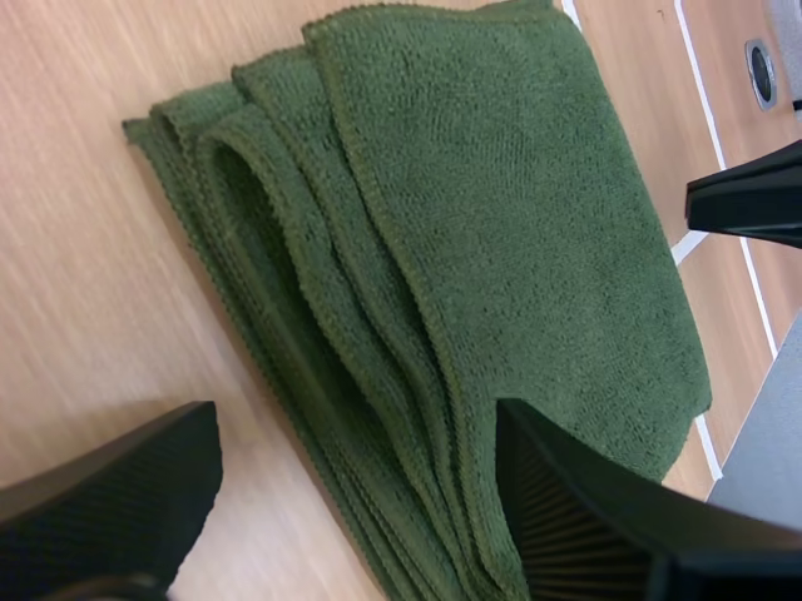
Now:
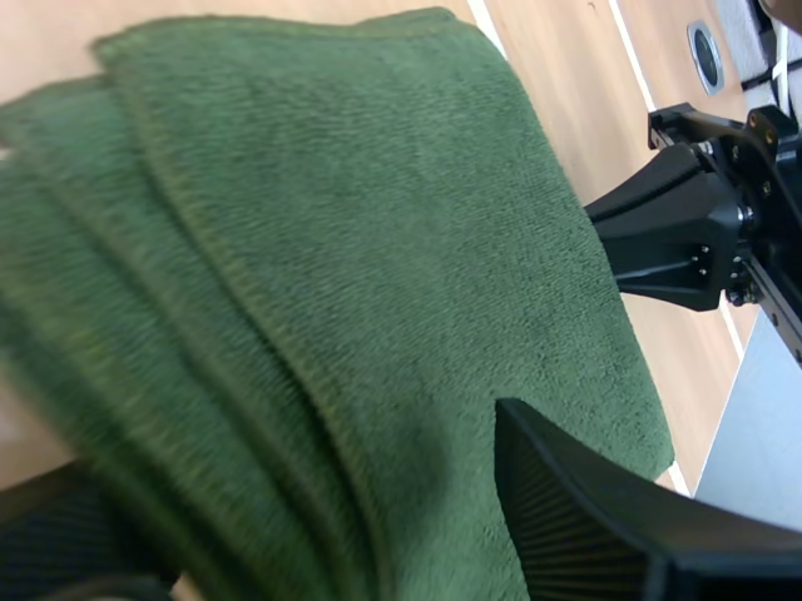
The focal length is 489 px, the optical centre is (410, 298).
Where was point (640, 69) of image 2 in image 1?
[700, 75]
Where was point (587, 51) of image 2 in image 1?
[654, 52]
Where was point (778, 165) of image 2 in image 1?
out of view
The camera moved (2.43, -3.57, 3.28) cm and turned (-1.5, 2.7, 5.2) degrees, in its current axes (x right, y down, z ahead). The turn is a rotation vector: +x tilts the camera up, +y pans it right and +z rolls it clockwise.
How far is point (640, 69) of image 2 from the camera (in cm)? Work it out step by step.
Same point in image 1: (700, 75)
Lens distortion: small
Without the rotation = (700, 75) rotated by (1.5, -2.7, -5.2) degrees = (652, 41)
Shift in y = 41 - 69 = -28 px
Pixels from centre = 41 - 298 = -257 px
Depth = (focal length * move down - pixels from centre * move ahead) / shift = (489 * (-3.57) - (-257) * 3.28) / (-28) = (-1745.73 - (-842.96)) / (-28) = -902.77 / (-28) = 32.2 cm
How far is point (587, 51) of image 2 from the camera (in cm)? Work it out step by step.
Same point in image 1: (654, 52)
Lens distortion: small
Without the rotation = (654, 52) rotated by (1.5, -2.7, -5.2) degrees = (606, 21)
Shift in y = 21 - 51 = -30 px
Pixels from centre = 21 - 298 = -277 px
Depth = (focal length * move down - pixels from centre * move ahead) / shift = (489 * (-3.57) - (-277) * 3.28) / (-30) = (-1745.73 - (-908.56)) / (-30) = -837.17 / (-30) = 27.9 cm
